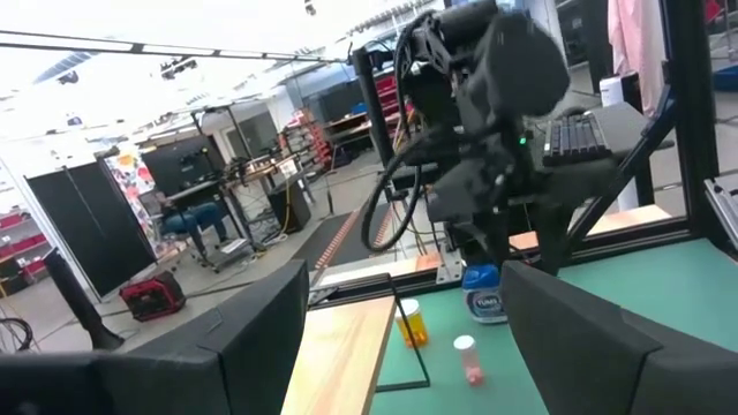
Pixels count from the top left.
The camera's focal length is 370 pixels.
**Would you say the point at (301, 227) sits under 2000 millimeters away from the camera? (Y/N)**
N

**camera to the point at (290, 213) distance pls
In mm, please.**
4399 millimeters

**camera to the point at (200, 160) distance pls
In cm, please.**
414.7 centimeters

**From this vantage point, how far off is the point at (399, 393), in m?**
0.516 meters

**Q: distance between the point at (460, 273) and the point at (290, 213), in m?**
3.844 meters

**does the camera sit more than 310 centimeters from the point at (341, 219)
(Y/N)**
Y

